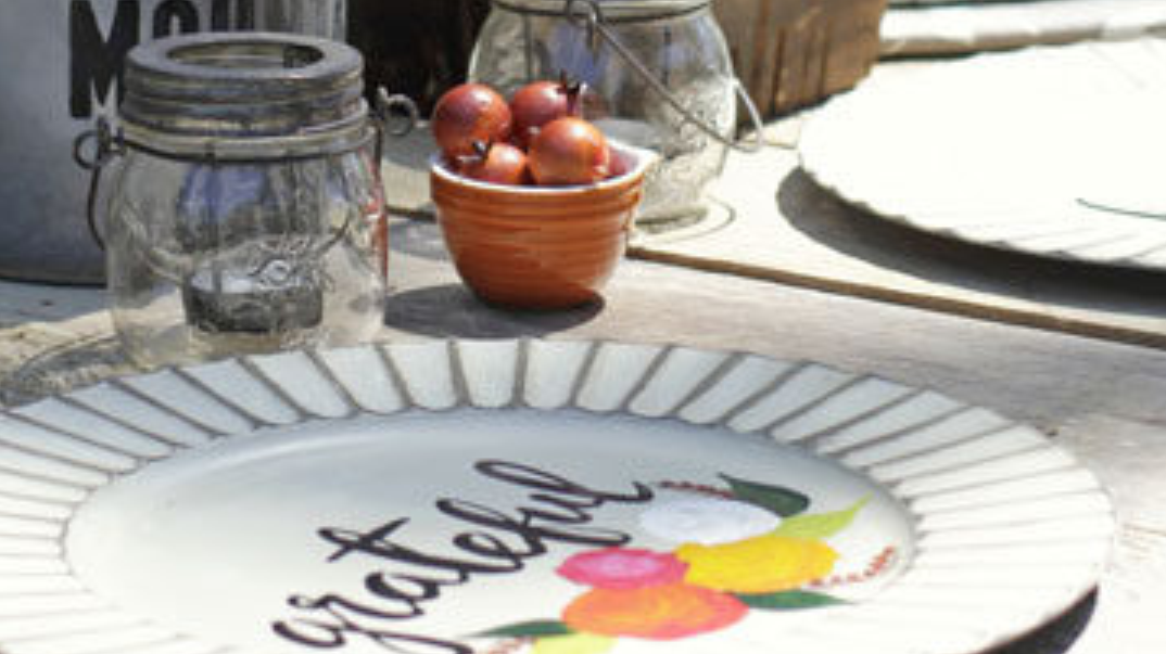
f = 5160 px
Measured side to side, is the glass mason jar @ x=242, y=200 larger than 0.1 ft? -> yes
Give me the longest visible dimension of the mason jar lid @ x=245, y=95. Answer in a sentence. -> The actual length of the mason jar lid @ x=245, y=95 is close to 0.2 ft.
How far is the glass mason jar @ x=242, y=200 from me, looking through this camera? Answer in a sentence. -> The camera's distance to the glass mason jar @ x=242, y=200 comes out to 4.7 ft.
